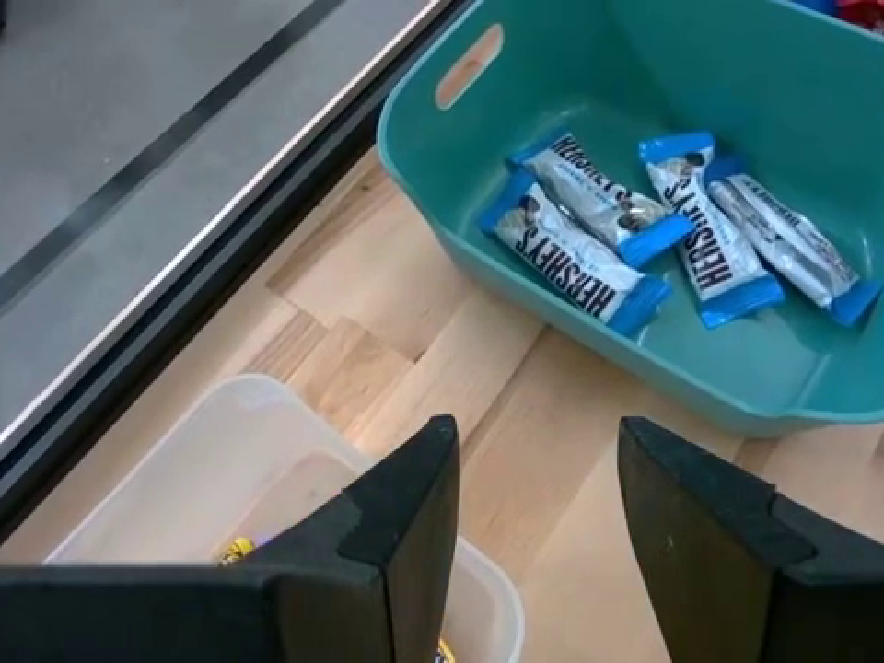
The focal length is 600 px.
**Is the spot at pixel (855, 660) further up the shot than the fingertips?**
No.

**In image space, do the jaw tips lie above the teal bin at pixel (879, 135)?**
No.

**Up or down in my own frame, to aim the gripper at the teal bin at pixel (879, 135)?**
The gripper should go up.

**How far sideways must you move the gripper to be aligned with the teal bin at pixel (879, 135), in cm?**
Roughly 14.5 centimeters right.

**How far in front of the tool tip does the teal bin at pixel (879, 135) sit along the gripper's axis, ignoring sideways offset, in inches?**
Looks like 5.9 inches.

